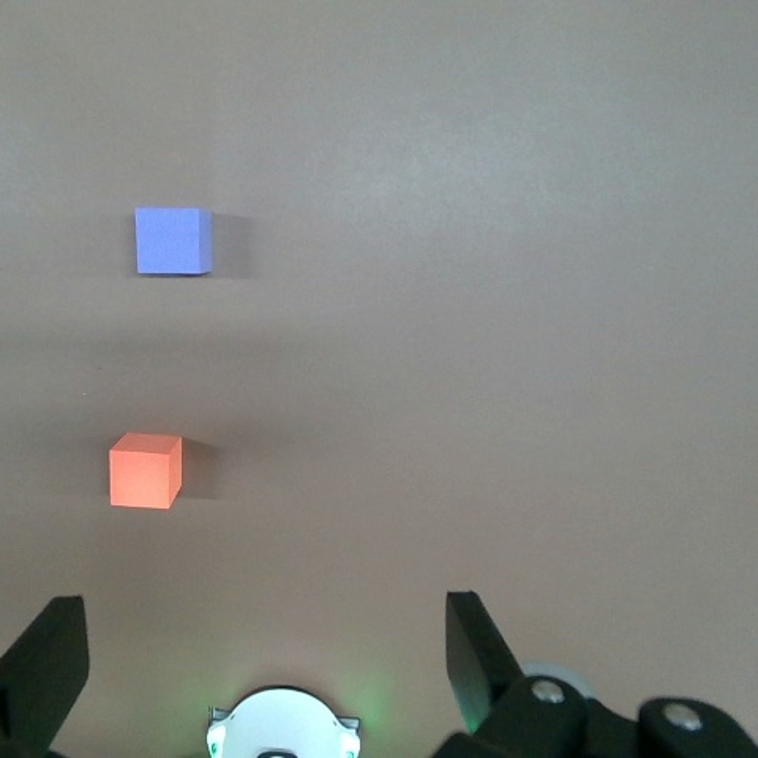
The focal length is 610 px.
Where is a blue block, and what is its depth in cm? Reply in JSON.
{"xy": [171, 236], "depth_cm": 56.7}
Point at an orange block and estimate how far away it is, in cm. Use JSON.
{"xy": [142, 458], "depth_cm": 62.0}
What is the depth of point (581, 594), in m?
0.692
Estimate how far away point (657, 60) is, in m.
0.563
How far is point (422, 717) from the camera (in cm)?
73.9
